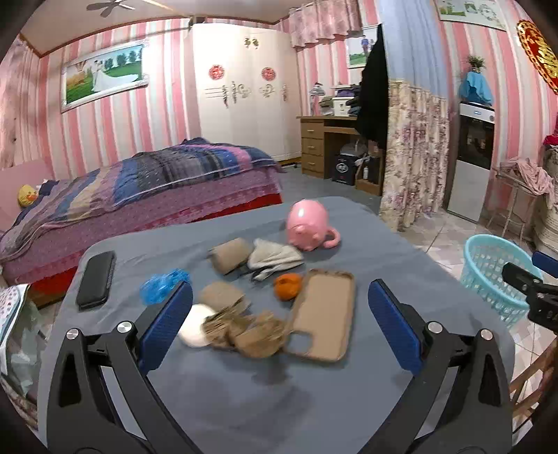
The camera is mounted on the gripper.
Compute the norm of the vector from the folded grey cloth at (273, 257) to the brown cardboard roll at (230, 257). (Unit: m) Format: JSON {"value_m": 0.070}
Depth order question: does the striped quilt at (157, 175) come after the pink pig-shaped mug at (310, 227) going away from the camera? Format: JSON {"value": true}
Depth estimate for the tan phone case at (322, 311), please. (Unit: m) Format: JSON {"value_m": 0.262}
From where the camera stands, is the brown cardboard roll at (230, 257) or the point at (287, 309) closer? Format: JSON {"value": "point at (287, 309)"}
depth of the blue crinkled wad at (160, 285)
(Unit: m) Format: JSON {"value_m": 0.250}
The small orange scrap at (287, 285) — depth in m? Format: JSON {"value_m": 0.283}
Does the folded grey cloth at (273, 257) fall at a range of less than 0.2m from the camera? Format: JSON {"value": false}
